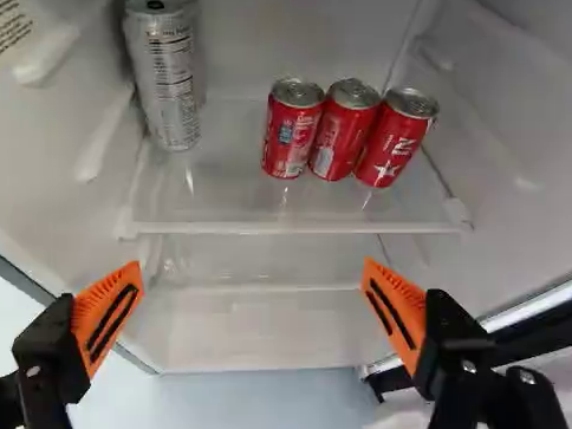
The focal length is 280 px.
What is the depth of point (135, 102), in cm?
33.5
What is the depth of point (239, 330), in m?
0.585
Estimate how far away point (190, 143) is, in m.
0.372
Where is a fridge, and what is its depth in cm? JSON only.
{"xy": [0, 103], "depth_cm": 14.6}
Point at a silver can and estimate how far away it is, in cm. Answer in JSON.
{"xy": [158, 28], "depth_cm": 25.8}
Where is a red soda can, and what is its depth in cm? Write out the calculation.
Location: (352, 103)
Endpoints: (319, 177), (361, 83)
Span in pixels = √((361 - 319)² + (177 - 83)²) = 103 px
True span ≈ 11.1 cm
Depth = focal length · true span / span in pixels = 280 · 11.1 / 103 = 30.2 cm
